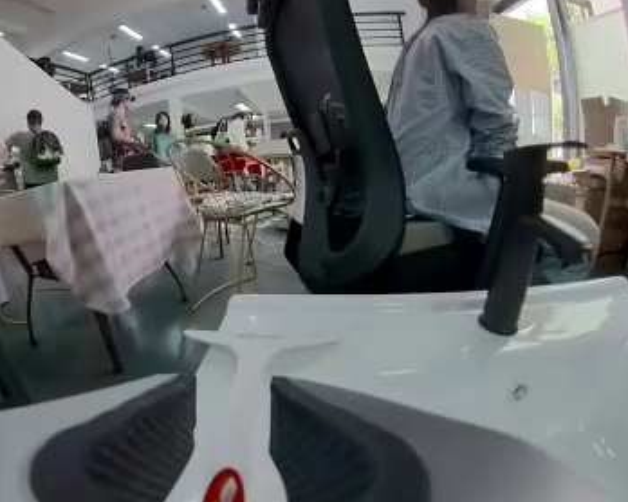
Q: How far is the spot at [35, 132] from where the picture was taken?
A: It's roughly 185 cm from the lens.
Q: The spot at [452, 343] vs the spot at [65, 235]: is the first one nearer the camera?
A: Yep.
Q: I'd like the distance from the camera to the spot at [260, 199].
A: Its depth is about 104 cm.
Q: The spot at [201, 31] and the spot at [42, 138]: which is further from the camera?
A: The spot at [201, 31] is more distant.
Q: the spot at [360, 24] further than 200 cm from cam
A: Yep.
